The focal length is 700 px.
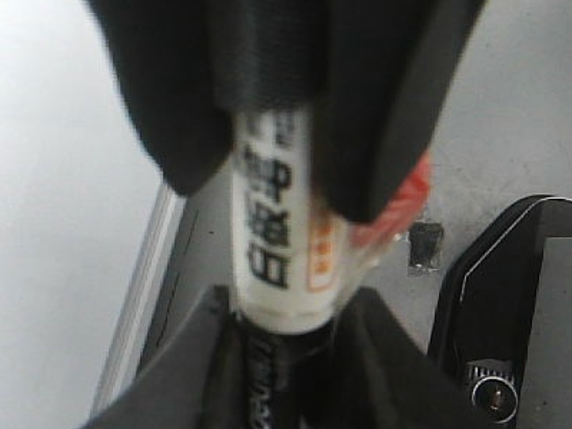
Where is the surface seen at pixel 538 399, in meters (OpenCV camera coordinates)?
(0.255, 0.186, 0.721)

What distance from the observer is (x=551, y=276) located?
2.514ft

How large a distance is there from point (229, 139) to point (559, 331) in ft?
2.29

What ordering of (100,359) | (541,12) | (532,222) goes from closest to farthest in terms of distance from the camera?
(100,359), (532,222), (541,12)

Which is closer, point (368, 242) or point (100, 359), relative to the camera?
point (368, 242)

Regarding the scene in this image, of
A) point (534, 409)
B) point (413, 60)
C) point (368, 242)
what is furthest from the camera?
point (534, 409)

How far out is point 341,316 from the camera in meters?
0.11

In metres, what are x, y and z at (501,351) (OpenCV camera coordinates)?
(0.249, 0.158, 0.823)

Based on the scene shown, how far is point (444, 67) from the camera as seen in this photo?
0.223 ft

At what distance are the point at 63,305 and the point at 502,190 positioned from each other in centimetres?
84.3

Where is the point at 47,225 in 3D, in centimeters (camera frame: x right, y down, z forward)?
(-10.2, 0.4, 30.3)

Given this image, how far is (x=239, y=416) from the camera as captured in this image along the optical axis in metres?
0.11

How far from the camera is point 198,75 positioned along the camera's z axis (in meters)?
0.07

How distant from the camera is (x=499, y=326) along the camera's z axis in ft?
2.76

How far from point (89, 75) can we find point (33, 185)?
56 millimetres

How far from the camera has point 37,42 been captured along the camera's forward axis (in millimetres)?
293

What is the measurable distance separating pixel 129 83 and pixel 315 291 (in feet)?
0.13

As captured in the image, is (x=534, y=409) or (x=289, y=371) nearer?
(x=289, y=371)

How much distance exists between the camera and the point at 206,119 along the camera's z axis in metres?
0.08

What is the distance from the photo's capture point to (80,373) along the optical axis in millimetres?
323

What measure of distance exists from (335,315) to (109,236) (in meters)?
0.24

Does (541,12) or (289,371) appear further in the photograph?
(541,12)

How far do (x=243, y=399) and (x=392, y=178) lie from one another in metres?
0.05
